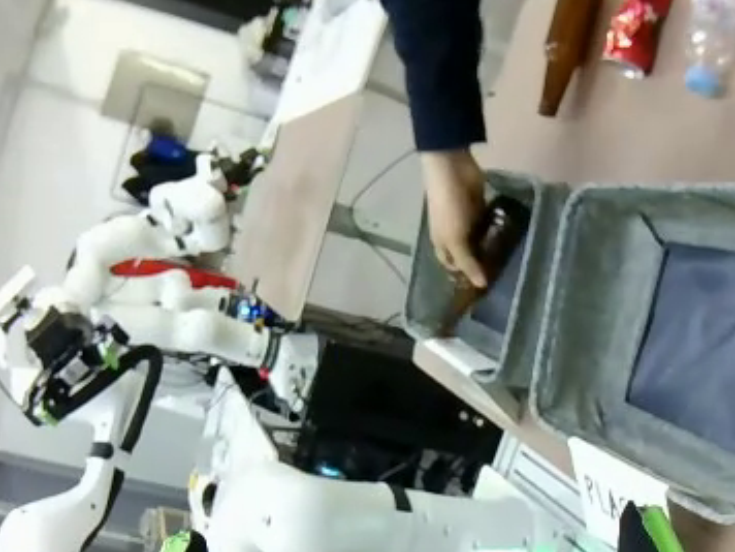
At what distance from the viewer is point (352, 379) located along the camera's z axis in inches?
81.01

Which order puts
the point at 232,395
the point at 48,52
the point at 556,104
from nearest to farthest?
the point at 556,104
the point at 232,395
the point at 48,52

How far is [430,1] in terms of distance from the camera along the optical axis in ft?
2.197

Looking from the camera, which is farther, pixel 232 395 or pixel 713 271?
pixel 232 395

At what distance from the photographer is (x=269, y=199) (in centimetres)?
261.4

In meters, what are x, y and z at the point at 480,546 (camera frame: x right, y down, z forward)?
(0.148, 0.353, 0.934)

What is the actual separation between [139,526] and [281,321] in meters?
3.731

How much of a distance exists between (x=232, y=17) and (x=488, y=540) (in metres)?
5.516

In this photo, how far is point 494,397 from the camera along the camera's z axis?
2.672 ft

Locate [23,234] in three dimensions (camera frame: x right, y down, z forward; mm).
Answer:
(-2716, -378, 5546)

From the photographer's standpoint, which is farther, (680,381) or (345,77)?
(345,77)

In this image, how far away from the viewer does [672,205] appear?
58.0 centimetres

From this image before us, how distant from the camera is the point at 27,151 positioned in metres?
5.476

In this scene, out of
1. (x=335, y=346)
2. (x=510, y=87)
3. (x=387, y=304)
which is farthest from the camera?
(x=387, y=304)

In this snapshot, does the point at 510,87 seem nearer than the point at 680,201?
No

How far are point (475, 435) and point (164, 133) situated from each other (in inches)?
171.16

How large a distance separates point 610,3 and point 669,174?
305 millimetres

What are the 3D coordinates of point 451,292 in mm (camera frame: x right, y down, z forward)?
(111, 21, 995)

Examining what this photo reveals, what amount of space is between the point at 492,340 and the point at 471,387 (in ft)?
0.240

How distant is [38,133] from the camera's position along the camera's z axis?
17.978 ft

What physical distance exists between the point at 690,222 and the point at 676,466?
0.209 m

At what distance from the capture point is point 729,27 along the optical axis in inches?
25.25

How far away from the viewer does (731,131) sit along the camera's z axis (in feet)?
2.081
